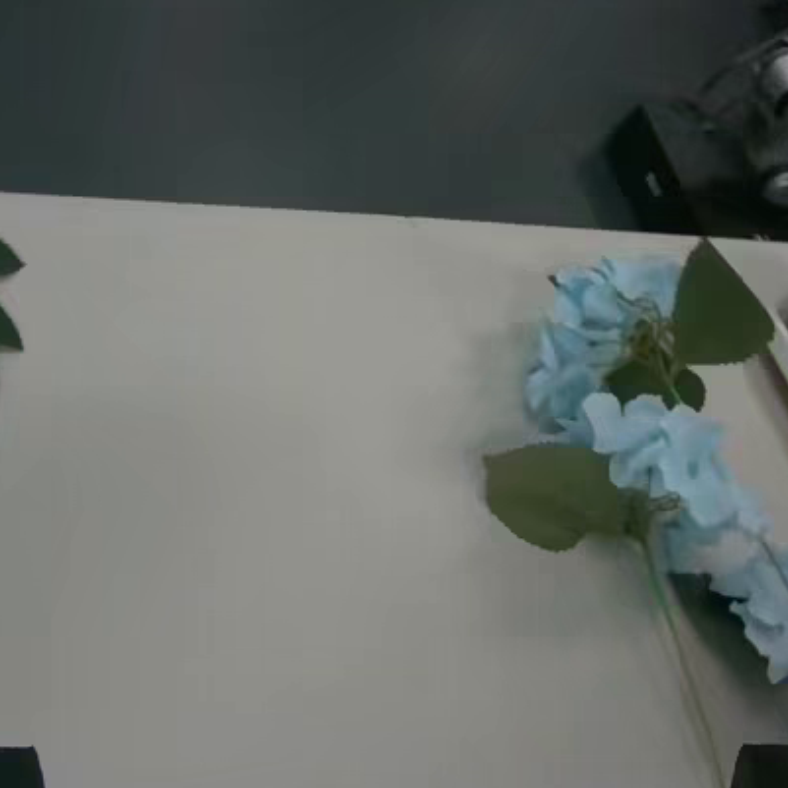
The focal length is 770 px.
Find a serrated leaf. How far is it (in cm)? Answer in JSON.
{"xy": [712, 313], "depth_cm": 54.2}
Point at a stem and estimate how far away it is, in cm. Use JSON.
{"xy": [657, 578], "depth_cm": 54.9}
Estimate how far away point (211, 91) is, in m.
1.729
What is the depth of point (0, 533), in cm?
34.7
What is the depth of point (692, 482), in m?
0.473
